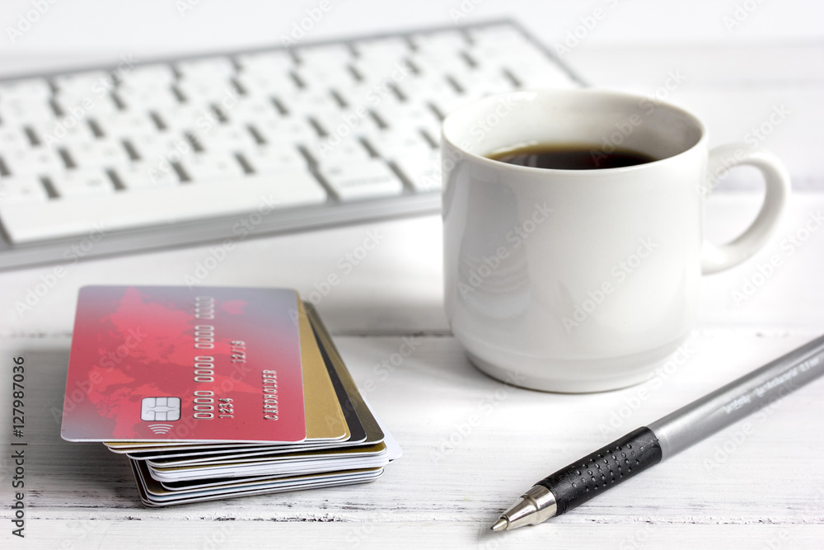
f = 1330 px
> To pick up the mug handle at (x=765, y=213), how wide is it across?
0.8 in
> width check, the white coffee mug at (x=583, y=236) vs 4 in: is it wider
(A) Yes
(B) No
B
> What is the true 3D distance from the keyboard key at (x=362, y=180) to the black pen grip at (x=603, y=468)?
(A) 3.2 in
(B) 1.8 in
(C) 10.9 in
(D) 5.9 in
D
